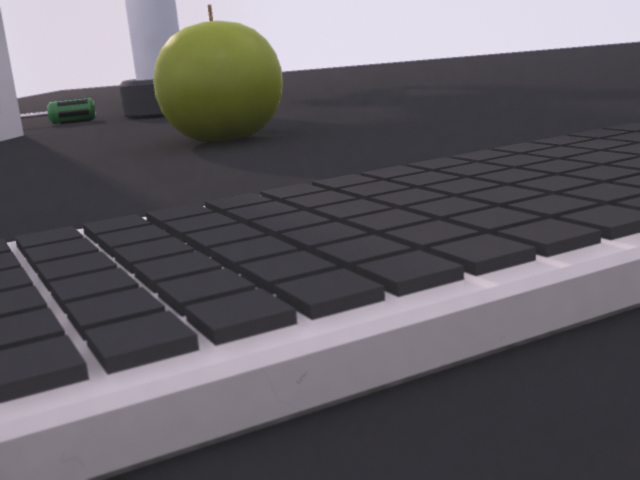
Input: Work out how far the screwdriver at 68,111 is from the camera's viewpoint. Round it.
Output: Around 77 cm.
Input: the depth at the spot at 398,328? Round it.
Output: That's 15 cm.
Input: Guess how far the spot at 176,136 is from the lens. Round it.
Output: It's 59 cm away.
